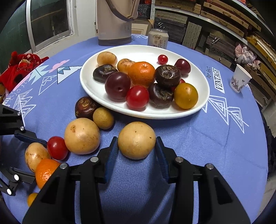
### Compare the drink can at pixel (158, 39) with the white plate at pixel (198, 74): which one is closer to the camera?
white plate

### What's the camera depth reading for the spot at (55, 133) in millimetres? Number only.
127

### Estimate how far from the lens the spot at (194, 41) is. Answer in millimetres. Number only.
870

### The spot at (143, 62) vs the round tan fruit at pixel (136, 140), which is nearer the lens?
round tan fruit at pixel (136, 140)

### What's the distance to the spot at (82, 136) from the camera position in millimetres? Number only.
96

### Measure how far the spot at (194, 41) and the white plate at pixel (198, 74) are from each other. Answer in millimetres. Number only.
1125

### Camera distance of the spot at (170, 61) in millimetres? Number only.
252

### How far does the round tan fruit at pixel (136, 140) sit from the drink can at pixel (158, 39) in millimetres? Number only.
297

